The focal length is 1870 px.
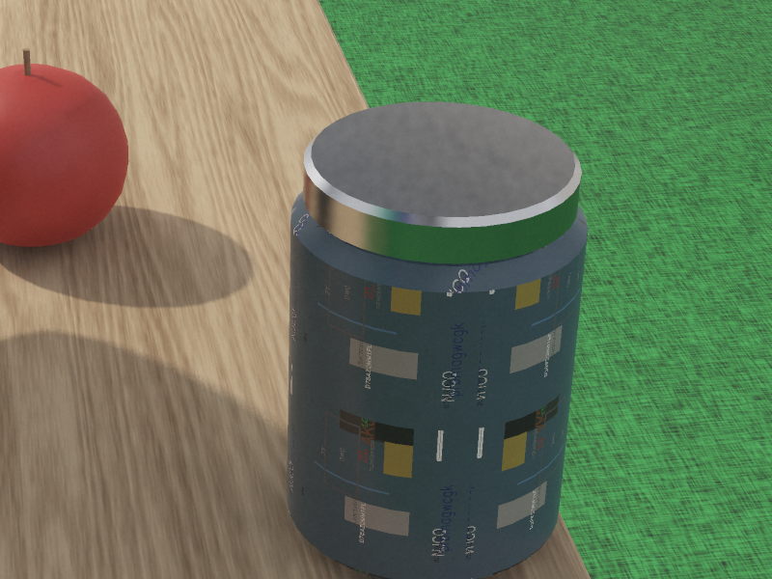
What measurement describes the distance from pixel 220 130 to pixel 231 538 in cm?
29.5

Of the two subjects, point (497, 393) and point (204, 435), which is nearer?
point (497, 393)

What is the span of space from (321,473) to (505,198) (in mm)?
102

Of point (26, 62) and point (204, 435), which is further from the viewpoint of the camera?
point (26, 62)

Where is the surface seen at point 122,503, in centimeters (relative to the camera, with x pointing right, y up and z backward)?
(-8.3, -6.7, -58.9)

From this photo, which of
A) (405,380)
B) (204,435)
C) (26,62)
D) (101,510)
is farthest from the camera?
(26,62)

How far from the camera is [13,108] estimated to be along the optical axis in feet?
2.27

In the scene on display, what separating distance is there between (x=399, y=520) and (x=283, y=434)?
95 millimetres

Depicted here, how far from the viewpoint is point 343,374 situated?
20.68 inches

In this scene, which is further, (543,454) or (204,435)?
(204,435)

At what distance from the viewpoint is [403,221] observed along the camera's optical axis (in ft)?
1.63

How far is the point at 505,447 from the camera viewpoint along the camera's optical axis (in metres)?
0.53

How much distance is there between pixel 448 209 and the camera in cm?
50.0

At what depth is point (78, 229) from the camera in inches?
28.12

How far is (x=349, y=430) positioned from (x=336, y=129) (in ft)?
0.28

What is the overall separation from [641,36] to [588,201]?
62.8cm

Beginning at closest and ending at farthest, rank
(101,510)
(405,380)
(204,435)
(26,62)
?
(405,380)
(101,510)
(204,435)
(26,62)

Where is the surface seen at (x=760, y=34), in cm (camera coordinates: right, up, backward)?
(62.8, 42.7, -313.4)

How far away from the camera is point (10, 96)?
696mm

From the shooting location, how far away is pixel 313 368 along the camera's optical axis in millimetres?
535

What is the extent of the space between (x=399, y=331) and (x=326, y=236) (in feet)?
0.11

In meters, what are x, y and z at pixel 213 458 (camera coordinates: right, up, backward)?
(-0.056, -0.055, -0.612)

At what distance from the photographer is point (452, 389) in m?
0.52
